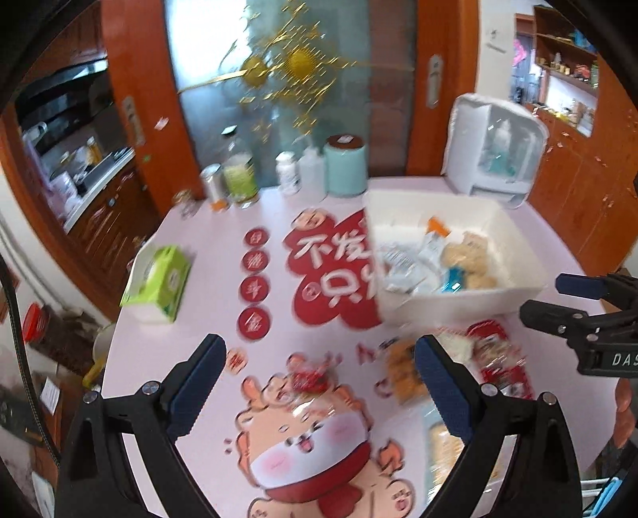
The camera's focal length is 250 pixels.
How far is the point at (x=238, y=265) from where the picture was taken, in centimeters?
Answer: Maybe 44.5 cm.
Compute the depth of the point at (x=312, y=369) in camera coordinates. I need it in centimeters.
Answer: Close to 31.3 cm.
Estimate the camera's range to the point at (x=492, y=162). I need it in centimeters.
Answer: That's 45.3 cm.
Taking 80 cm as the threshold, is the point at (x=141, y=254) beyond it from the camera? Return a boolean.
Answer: false
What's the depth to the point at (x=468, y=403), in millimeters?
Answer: Maybe 60 mm.
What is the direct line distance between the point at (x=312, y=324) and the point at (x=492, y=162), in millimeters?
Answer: Approximately 572 mm.
